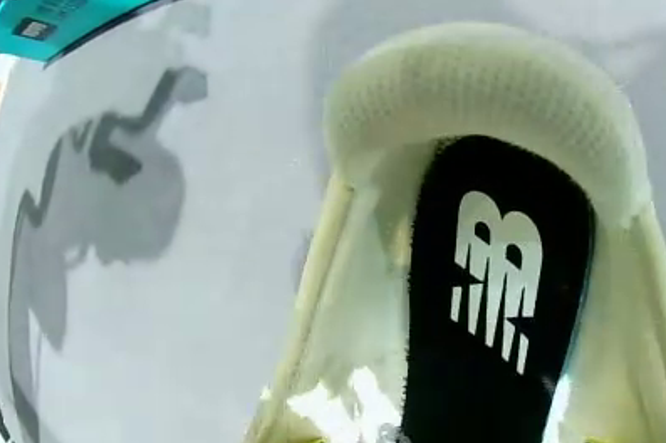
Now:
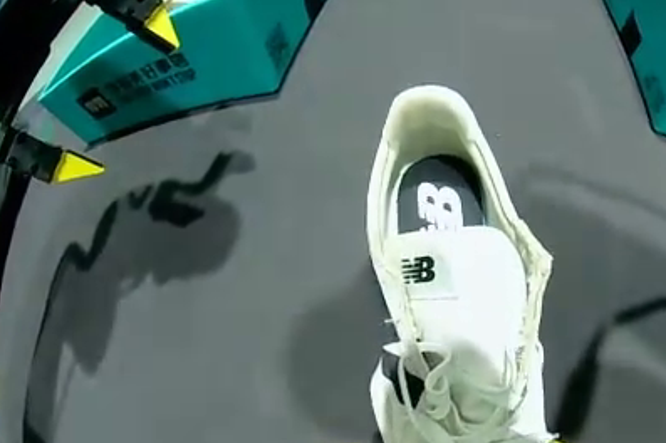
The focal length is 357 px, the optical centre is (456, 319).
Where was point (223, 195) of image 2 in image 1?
[166, 138]
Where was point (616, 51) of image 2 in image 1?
out of view
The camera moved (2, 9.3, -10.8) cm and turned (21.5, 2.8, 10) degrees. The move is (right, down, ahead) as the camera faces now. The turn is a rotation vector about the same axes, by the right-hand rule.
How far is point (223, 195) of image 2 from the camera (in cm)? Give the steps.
Same point in image 1: (166, 138)
Lens distortion: too large to triangulate
Depth by eye ≈ 26.2 cm
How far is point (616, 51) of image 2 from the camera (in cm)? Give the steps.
Same point in image 1: out of view, so can't triangulate
Depth by eye ≈ 31.9 cm
